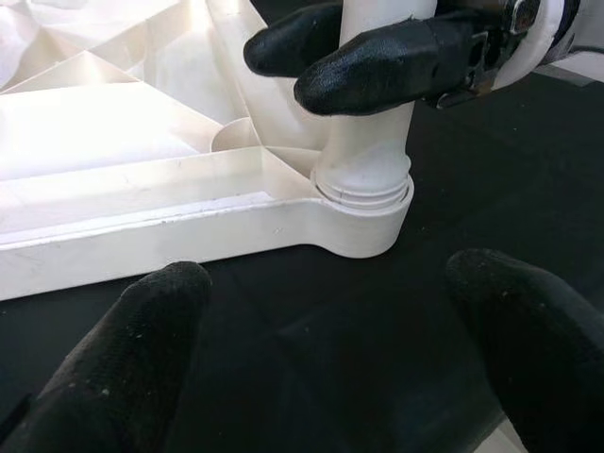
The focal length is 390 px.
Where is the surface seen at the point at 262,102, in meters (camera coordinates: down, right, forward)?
(-0.087, -0.030, 0.267)

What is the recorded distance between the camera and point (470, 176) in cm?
28.4

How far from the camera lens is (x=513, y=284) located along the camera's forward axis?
0.247ft

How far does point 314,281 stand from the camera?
0.215 m

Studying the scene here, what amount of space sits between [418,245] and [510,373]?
163 millimetres

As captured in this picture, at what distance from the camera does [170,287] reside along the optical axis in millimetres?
83

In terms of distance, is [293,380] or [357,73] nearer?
[357,73]

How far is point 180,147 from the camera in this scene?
0.232 metres

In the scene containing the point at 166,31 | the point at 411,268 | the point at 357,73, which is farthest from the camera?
the point at 166,31

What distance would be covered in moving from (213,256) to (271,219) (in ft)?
0.127

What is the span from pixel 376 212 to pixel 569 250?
14.3 centimetres

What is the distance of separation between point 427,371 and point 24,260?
195mm

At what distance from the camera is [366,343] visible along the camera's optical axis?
0.625 ft

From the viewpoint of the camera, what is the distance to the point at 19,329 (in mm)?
187

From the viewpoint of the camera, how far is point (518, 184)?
28.1 centimetres

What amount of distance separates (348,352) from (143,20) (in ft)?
1.074

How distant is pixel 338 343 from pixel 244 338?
0.046 m

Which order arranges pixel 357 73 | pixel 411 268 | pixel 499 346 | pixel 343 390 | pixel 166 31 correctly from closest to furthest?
1. pixel 499 346
2. pixel 357 73
3. pixel 343 390
4. pixel 411 268
5. pixel 166 31

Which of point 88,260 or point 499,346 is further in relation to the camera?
point 88,260

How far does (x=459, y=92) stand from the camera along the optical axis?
147 millimetres

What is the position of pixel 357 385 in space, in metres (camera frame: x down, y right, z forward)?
(0.073, 0.023, 0.175)

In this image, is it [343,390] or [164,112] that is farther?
[164,112]

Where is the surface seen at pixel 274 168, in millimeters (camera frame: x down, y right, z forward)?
(-31, -17, 205)
